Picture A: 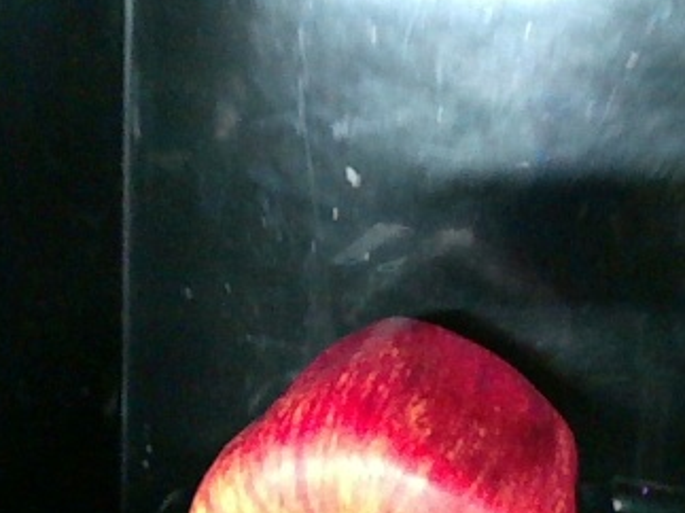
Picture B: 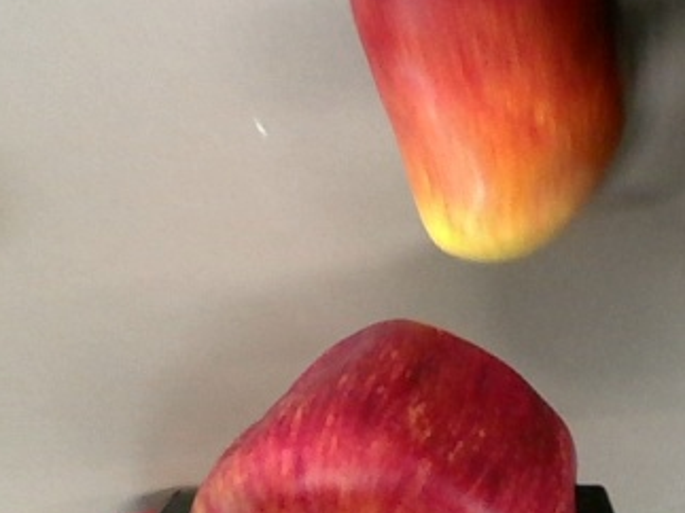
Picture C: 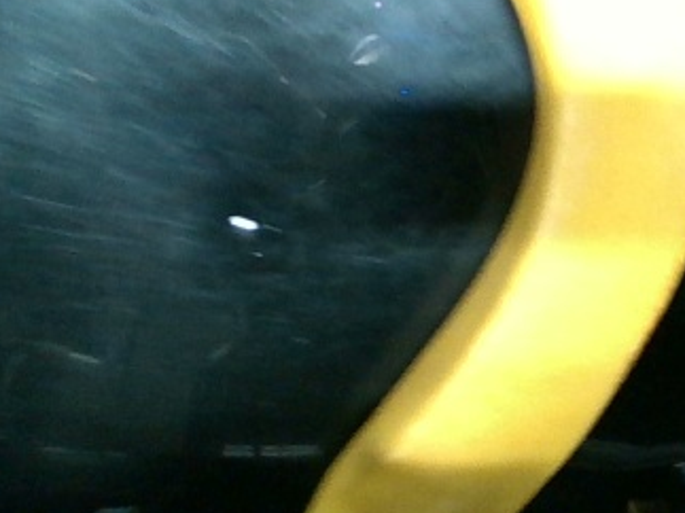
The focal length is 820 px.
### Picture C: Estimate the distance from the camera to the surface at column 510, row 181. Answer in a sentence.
It's roughly 18.8 centimetres from the lens.

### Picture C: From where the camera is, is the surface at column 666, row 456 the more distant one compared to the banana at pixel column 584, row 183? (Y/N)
Y

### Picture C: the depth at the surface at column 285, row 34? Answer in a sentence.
I'd estimate 18.3 centimetres.

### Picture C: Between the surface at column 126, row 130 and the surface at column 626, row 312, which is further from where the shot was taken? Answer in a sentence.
The farther one is the surface at column 126, row 130.

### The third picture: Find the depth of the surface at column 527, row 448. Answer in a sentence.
That's 16.9 centimetres.

